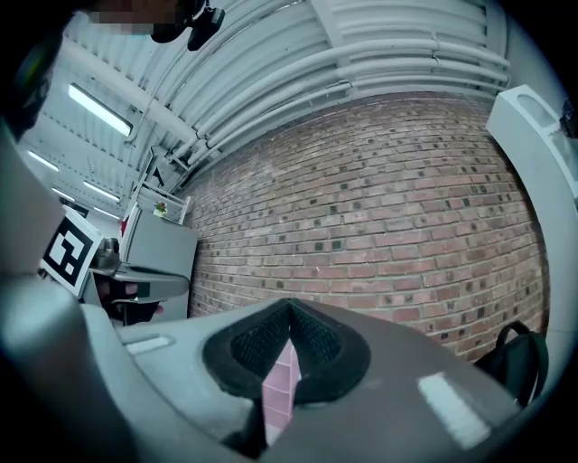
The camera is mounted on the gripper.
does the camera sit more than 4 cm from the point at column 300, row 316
yes
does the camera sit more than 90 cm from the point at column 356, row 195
no
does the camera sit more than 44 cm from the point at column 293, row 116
yes
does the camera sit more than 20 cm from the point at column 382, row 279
yes
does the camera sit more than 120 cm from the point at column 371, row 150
no
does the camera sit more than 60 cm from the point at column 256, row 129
yes
